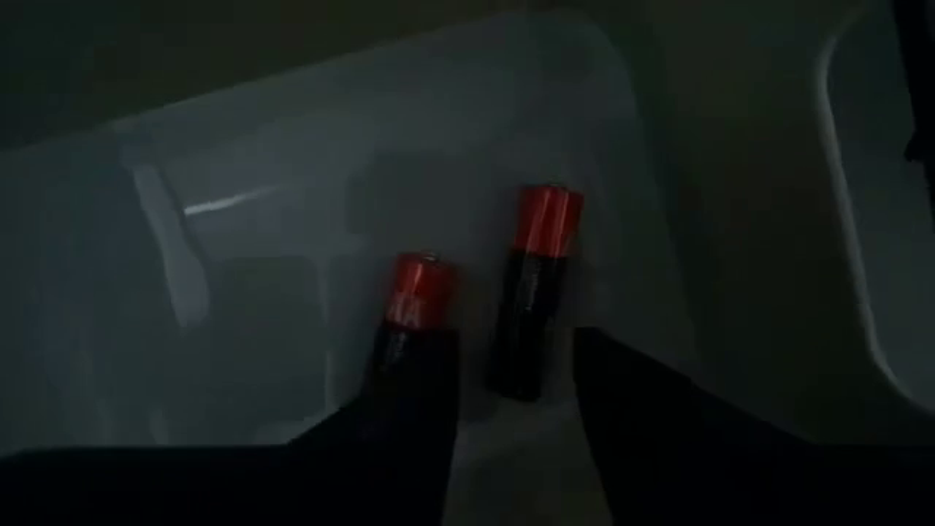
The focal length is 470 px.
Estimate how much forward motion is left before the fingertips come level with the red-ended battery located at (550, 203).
8 millimeters
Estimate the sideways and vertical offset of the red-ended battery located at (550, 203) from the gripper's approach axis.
7 millimeters right / 32 millimeters up
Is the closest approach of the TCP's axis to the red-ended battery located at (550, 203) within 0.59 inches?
No
